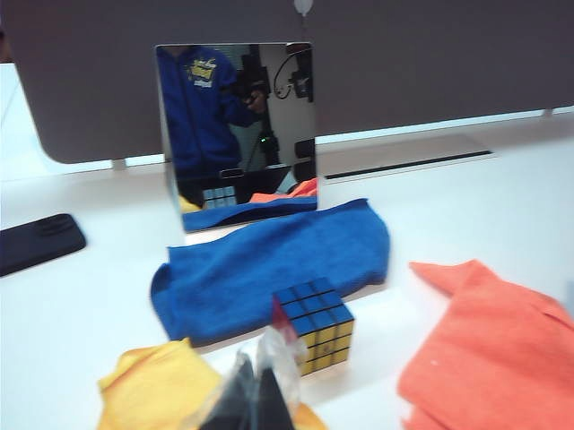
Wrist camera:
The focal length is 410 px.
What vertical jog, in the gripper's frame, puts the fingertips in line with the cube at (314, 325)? Down 17.2 cm
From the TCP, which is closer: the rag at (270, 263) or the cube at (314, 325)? The cube
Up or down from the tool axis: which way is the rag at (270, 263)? Down
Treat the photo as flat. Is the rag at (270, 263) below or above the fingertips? Above
